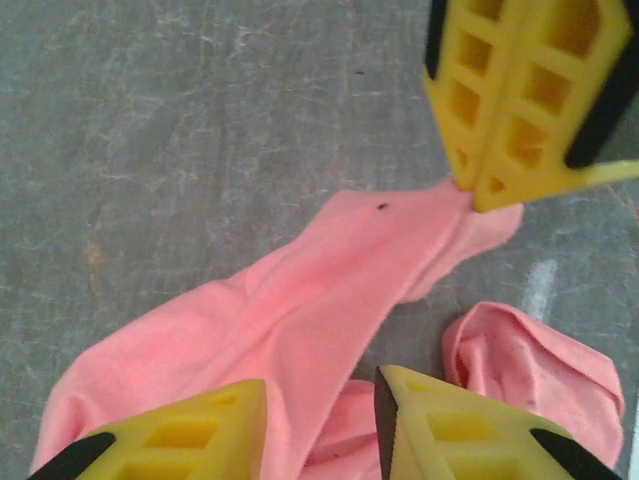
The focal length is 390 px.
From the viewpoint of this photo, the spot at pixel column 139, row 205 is 283 mm away.
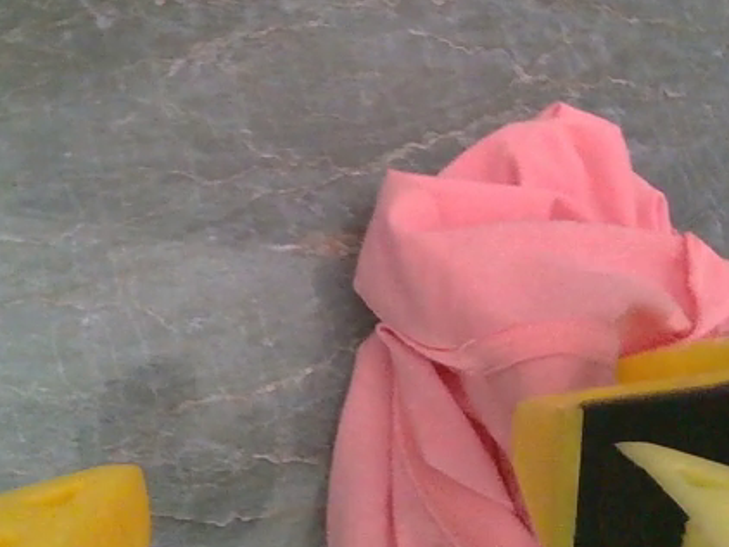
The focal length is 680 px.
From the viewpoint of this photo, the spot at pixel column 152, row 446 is 244 mm away.
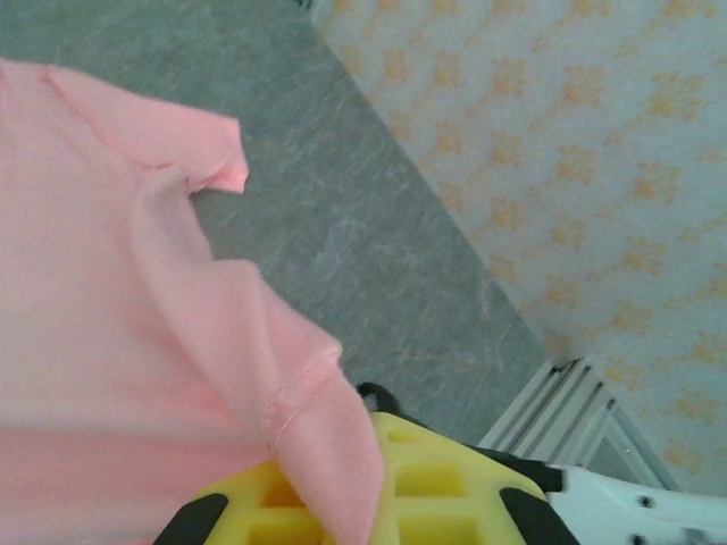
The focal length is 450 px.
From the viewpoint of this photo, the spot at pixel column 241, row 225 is 489 mm away.
